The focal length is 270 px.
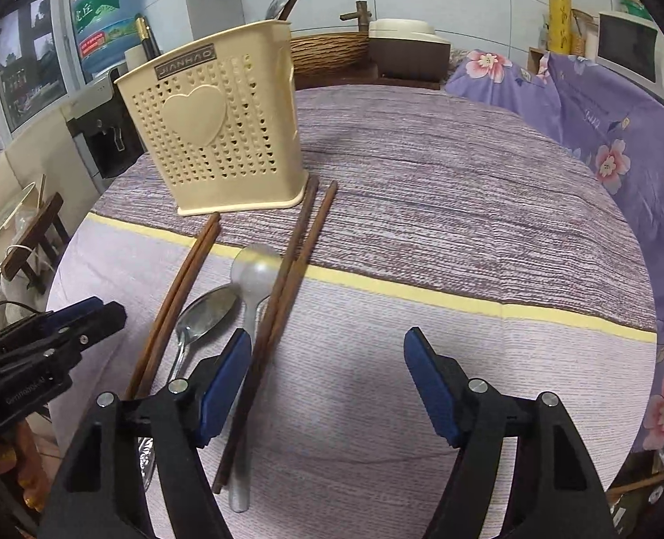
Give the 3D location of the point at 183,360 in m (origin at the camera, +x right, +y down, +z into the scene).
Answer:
(-0.091, 0.057, 0.142)

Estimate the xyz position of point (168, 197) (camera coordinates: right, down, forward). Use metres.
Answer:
(-0.190, -0.082, 0.268)

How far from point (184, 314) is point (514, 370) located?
0.654 ft

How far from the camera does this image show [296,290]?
0.562ft

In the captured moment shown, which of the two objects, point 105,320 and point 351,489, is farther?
point 105,320

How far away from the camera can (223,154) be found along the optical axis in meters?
0.190

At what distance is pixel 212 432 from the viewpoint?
0.064 meters

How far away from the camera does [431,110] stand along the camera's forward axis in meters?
0.379

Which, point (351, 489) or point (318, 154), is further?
point (318, 154)

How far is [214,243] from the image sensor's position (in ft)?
0.684

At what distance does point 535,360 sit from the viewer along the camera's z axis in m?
0.118

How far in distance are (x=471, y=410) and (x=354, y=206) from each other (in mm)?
183

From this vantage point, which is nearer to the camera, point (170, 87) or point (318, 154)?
point (170, 87)

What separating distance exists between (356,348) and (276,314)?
49 mm

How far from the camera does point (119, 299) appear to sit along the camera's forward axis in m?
0.176

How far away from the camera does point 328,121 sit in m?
0.361

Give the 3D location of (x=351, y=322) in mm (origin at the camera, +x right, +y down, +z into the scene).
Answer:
(11, 30, 153)

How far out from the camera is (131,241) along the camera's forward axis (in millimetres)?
226

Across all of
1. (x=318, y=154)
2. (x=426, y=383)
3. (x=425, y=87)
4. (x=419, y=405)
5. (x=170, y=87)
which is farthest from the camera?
(x=425, y=87)

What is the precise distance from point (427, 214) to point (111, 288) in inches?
11.20

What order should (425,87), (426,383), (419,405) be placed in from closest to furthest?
1. (426,383)
2. (419,405)
3. (425,87)

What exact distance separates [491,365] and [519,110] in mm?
747

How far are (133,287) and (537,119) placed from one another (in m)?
0.948
